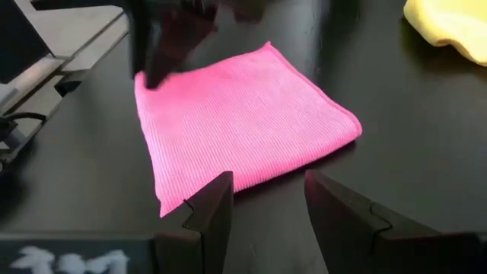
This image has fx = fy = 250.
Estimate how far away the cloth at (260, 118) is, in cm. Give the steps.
Physical size ≈ 16.3 cm
Edge pixels: (148, 145), (332, 101)
Apparent size = √((332 − 148)² + (145 − 101)²) = 189 px
Distance = focal length × physical size ÷ apparent size = 250 × 16.3 ÷ 189 = 21.6 cm
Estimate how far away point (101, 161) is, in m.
0.207
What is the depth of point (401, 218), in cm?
6.4
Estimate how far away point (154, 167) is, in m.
0.190
